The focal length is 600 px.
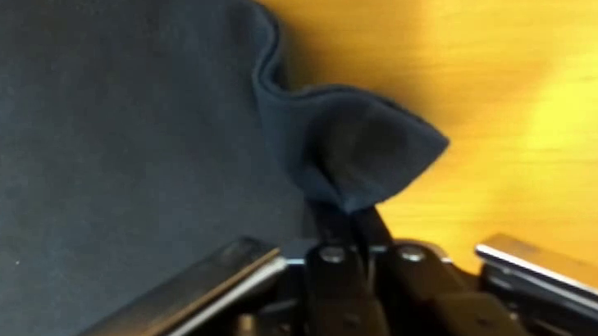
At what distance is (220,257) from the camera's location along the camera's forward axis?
12.4 centimetres

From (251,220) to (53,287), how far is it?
70 mm

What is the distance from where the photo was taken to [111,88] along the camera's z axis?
0.165 metres

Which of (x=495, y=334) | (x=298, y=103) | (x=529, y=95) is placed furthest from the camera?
(x=529, y=95)

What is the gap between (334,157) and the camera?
0.160 meters

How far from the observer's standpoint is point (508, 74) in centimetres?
17.2

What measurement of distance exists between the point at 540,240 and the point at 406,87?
6.9cm

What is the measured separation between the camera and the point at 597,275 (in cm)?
12.5

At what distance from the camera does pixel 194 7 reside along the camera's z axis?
0.155 meters

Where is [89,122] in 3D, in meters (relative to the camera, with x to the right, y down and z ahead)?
(-0.061, -0.013, 0.169)

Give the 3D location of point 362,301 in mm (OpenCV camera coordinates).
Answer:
(11, 23, 105)

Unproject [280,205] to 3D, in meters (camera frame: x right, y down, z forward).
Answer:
(-0.006, 0.011, 0.178)

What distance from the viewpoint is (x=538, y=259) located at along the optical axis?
0.129m

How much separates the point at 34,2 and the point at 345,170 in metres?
0.094

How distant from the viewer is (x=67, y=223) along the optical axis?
0.182 m

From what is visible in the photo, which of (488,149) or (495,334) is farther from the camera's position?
(488,149)

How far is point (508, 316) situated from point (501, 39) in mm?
89

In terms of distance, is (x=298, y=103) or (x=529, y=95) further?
(x=529, y=95)

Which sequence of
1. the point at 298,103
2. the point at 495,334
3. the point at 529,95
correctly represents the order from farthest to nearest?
the point at 529,95 → the point at 298,103 → the point at 495,334

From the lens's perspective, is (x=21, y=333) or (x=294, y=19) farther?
(x=21, y=333)

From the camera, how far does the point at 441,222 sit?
193mm

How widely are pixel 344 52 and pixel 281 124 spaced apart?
0.092 feet

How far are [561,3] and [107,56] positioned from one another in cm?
12.1
